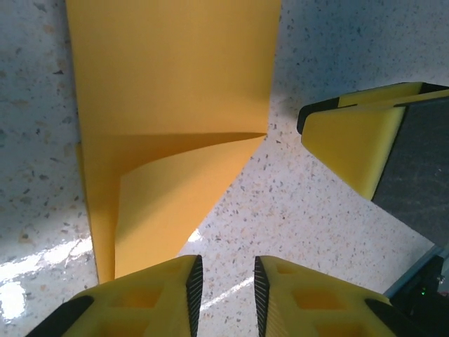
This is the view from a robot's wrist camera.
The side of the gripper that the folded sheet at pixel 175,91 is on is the left.
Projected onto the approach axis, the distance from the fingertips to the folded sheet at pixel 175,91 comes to 59 millimetres.
